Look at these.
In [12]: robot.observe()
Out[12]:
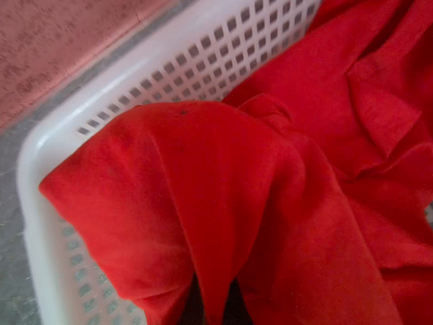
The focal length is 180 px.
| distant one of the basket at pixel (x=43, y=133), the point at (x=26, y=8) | The point at (x=26, y=8) |
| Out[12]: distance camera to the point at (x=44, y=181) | 9 centimeters |
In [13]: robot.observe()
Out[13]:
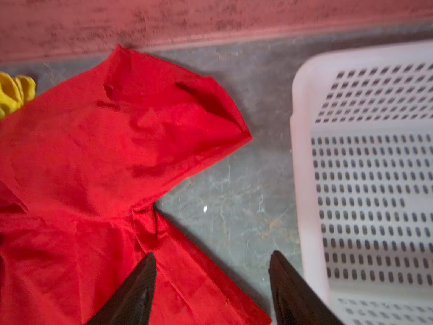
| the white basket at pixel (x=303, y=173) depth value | 17 centimeters |
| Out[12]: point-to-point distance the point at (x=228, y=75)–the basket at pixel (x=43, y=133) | 15 centimeters |
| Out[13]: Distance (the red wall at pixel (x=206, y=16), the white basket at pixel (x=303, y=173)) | 31 centimeters |
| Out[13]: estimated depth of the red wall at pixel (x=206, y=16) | 32 centimeters |
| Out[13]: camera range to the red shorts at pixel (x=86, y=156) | 29 centimeters |
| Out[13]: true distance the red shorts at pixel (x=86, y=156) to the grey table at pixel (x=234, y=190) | 24 centimeters |
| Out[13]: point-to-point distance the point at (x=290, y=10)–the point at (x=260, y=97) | 15 centimeters |
